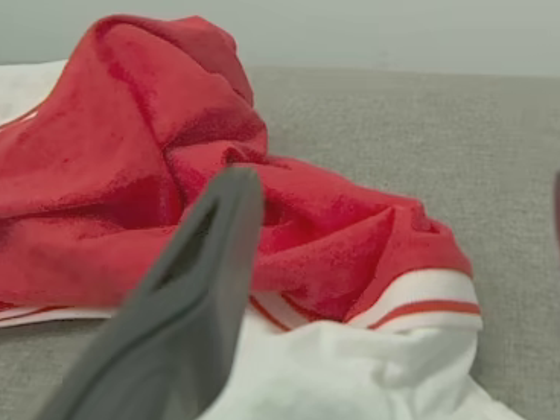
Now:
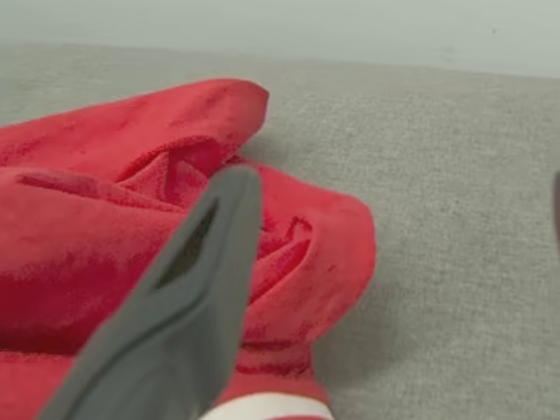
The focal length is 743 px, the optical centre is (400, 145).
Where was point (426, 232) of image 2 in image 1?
hidden
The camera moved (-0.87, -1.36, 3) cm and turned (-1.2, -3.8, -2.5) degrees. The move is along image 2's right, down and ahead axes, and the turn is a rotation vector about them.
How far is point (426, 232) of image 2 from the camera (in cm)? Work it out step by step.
Same point in image 1: hidden, so can't triangulate
Estimated depth ≈ 31.1 cm
